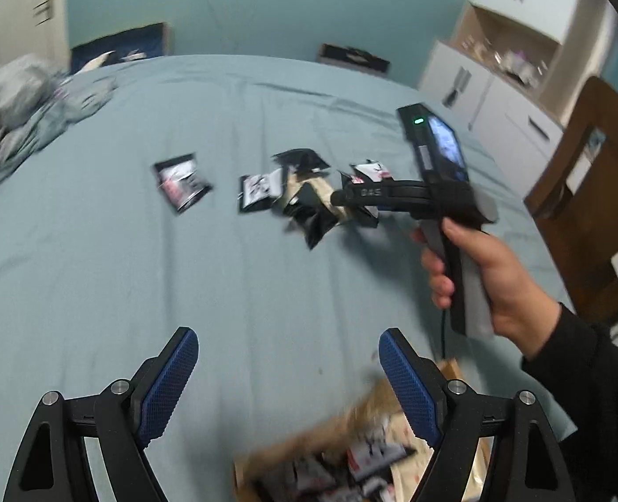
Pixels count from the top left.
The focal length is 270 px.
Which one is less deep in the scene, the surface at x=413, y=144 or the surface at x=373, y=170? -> surface at x=413, y=144
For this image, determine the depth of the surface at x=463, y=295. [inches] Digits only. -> 8.0
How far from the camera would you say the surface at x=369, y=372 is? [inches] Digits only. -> 9.1
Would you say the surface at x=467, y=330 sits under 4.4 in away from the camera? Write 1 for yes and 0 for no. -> 0
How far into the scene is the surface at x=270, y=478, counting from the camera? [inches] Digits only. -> 5.5
